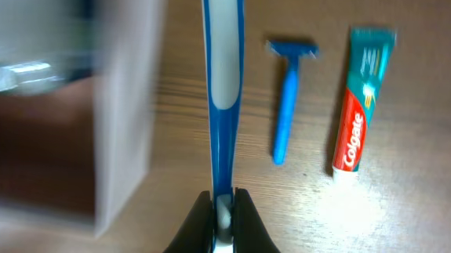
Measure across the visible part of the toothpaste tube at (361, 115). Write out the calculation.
Actual size ≈ 13.5 cm
Edges: (353, 180), (374, 28)
Apparent size = √((374 − 353)² + (180 − 28)²) = 153 px
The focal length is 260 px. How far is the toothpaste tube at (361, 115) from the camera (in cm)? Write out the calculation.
Depth = focal length × actual size / apparent size = 260 × 13.5 / 153 = 22.9 cm
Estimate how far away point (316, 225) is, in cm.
27.3
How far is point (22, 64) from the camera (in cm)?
14.1
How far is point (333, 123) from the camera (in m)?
0.240
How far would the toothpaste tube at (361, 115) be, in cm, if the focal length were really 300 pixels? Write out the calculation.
Depth = focal length × actual size / apparent size = 300 × 13.5 / 153 = 26.5 cm
